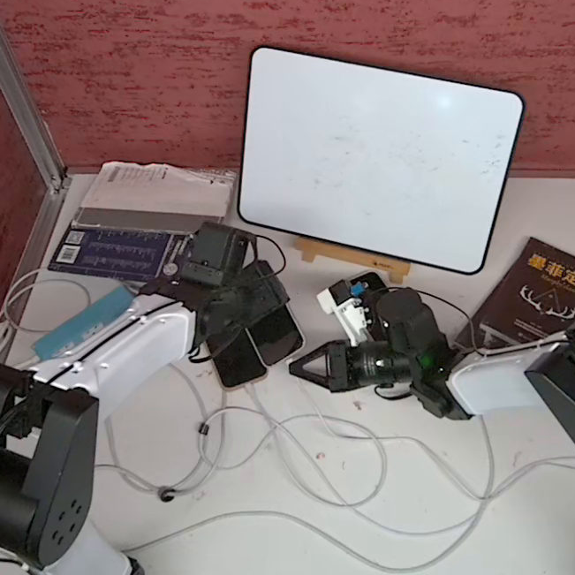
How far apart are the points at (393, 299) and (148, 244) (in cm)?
48.5
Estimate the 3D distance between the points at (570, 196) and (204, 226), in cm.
77.8
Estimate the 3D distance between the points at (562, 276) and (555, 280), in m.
0.018
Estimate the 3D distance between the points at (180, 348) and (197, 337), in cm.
2.8
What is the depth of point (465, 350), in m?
0.781
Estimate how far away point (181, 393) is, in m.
0.956
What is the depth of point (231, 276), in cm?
74.9
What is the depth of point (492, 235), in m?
0.995
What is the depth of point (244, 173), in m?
1.057
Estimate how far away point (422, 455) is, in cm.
88.9
